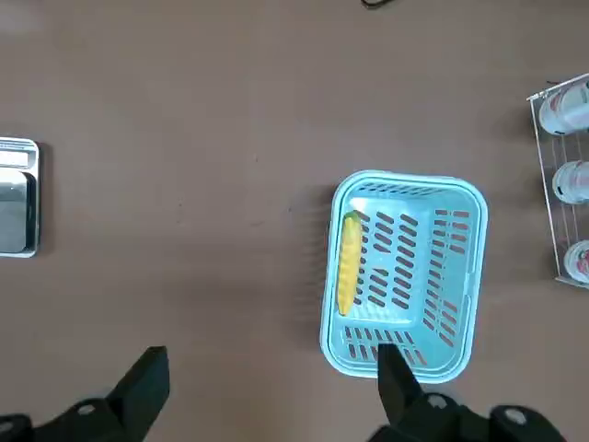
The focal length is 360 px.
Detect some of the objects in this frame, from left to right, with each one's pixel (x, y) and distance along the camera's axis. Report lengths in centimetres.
silver metal tray: [19, 158]; 60.4 cm
light blue plastic basket: [419, 284]; 61.1 cm
white cup: [566, 110]; 50.6 cm
white wire rack: [569, 224]; 60.1 cm

